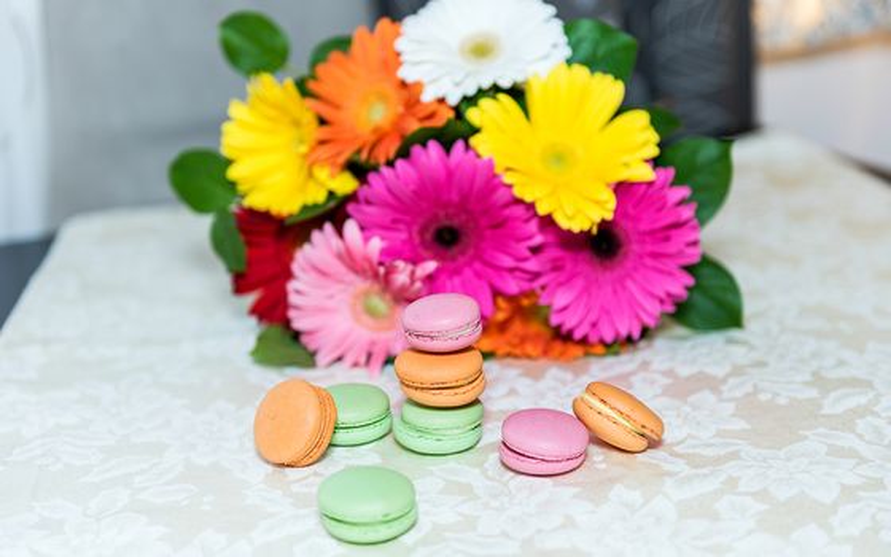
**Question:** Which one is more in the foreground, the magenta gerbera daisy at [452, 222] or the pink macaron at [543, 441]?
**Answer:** Should be the pink macaron.

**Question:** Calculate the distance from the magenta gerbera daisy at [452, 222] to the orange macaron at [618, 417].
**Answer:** 0.163 m or so.

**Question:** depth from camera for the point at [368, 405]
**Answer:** The point at [368, 405] sits about 0.785 m away.

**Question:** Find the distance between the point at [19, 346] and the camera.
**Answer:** The camera is 0.938 m from the point at [19, 346].

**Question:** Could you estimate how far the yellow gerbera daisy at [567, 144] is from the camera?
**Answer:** The yellow gerbera daisy at [567, 144] sits about 0.825 m away.

